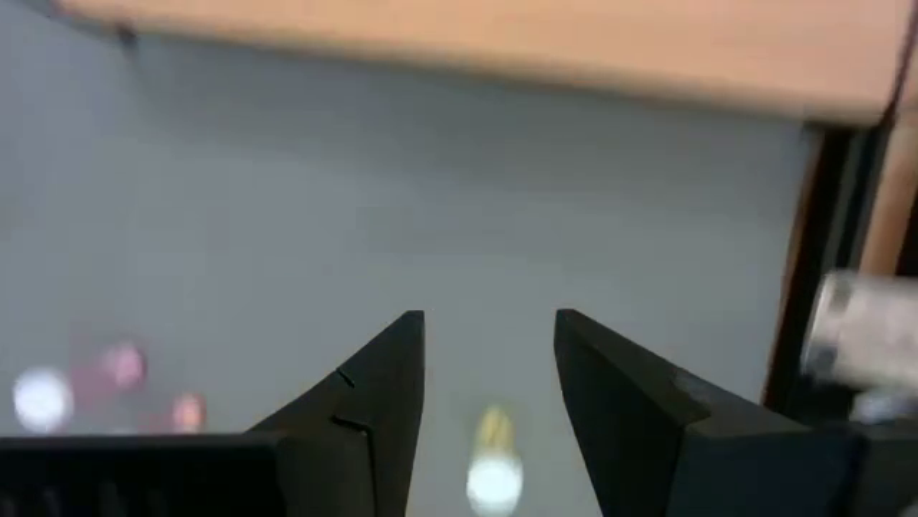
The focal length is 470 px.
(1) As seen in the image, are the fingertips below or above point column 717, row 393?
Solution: above
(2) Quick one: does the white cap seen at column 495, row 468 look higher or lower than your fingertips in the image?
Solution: lower
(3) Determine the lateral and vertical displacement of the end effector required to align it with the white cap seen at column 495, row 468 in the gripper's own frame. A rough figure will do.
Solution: right: 1 cm / down: 12 cm
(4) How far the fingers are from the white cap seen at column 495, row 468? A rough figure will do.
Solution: approx. 14 cm
